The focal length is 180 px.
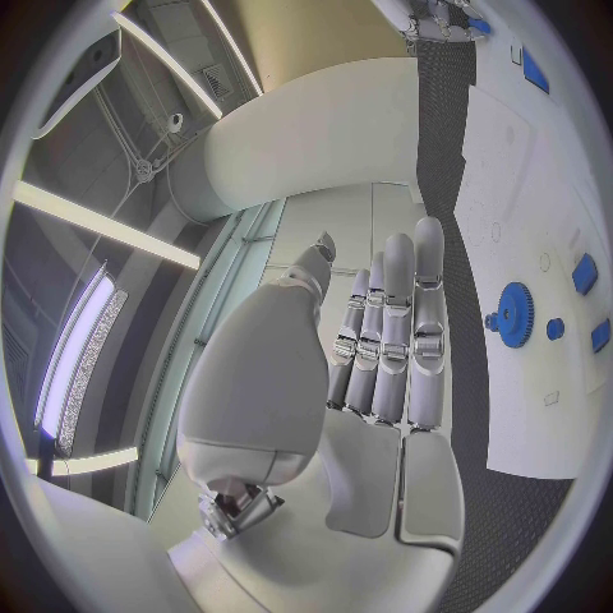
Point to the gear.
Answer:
[516,316]

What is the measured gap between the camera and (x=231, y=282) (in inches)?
79.12

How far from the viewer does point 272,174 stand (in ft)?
3.923

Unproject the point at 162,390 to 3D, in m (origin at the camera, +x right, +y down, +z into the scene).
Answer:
(-1.561, 0.696, 1.374)

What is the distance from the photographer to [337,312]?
1.139 m

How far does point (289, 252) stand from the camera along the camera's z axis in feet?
4.894

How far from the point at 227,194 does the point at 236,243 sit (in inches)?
31.92

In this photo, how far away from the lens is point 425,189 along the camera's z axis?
1.562 feet

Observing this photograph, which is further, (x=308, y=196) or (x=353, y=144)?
(x=308, y=196)

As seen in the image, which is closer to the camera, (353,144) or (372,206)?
(353,144)

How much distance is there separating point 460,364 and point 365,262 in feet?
3.358

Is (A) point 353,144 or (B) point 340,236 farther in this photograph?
(B) point 340,236

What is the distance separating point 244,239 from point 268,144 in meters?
1.401

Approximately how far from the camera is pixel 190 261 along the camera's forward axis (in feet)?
4.285

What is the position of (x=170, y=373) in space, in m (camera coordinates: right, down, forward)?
(-1.499, 0.562, 1.463)

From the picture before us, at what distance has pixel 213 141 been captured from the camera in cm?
105.0

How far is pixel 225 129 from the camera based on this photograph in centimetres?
97.9

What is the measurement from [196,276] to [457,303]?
6.811ft
